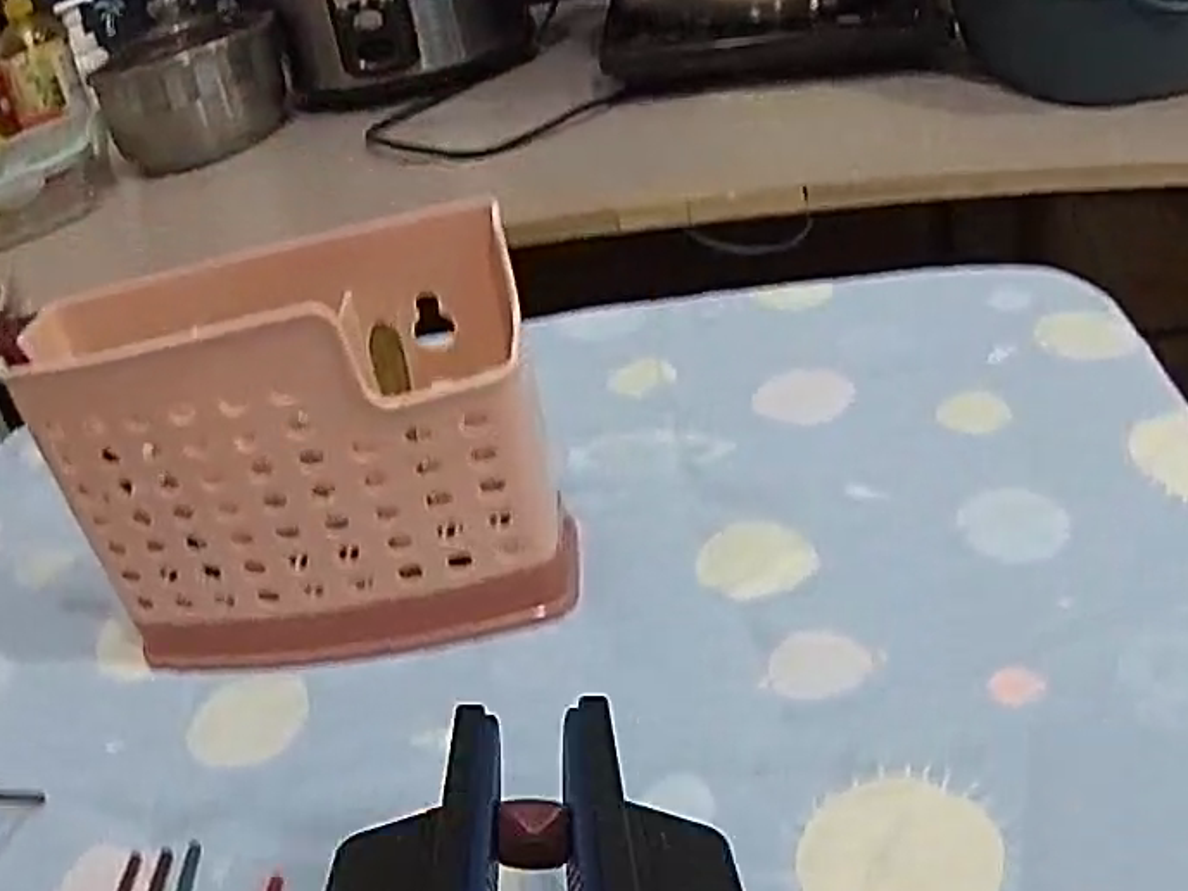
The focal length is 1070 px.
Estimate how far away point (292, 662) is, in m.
0.42
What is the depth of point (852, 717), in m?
0.33
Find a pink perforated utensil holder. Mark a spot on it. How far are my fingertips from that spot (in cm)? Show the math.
Where the fingertips would meet: at (544, 772), depth ≈ 12.9 cm
Pink perforated utensil holder: at (265, 505), depth ≈ 37.8 cm
Ahead = object depth − fingertip depth = 37.8 − 12.9 = 24.9 cm
Right of the fingertips ≈ -9.8 cm
Down from the fingertips ≈ -2.6 cm
Distance = √(ahead² + right² + down²) = √(24.9² + (-9.8)² + (-2.6)²) = 26.9 cm
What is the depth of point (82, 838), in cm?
35.9
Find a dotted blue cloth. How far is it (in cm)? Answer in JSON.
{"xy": [936, 606], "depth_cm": 36.4}
